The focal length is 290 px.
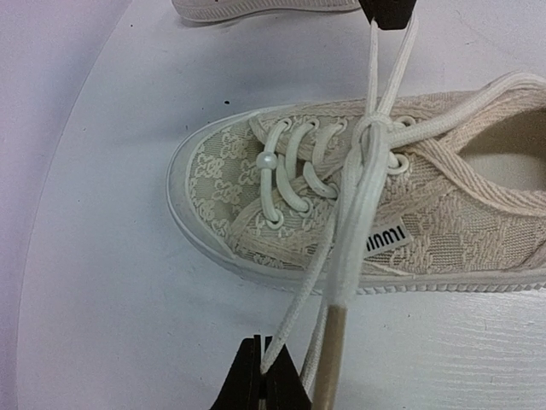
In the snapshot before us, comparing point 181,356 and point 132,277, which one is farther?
point 132,277

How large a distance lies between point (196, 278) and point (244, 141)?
0.105 metres

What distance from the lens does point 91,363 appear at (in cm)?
22.7

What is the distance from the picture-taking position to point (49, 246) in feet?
1.070

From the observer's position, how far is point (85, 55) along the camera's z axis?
46.2cm

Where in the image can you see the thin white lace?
(358, 196)

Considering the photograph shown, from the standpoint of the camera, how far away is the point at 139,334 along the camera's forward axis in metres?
0.207

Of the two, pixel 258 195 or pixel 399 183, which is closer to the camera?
pixel 399 183

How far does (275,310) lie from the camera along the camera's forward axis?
0.164 m

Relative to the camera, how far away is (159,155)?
25.2 cm

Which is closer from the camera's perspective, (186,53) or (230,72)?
(230,72)

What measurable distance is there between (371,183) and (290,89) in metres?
0.148

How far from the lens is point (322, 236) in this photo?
109mm

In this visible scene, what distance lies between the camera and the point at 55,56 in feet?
1.336

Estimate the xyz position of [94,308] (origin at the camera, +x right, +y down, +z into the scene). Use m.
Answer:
(-0.172, 0.109, 0.243)

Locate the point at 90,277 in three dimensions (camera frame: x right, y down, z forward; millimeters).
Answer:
(-183, 80, 258)

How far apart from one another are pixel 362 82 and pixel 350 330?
6.16 inches

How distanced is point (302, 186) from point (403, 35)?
155 millimetres
